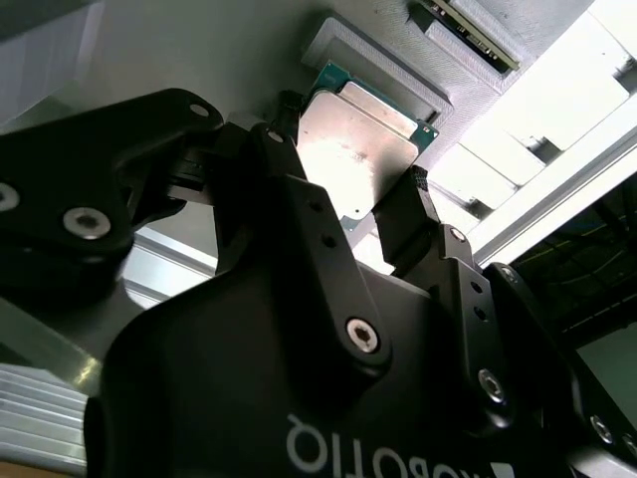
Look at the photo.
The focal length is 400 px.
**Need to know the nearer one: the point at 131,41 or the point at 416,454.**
The point at 416,454.

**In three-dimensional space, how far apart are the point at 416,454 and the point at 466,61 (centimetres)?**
Approx. 11.6 centimetres.

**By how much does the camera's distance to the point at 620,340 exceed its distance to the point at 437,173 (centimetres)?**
Approx. 86.2 centimetres.

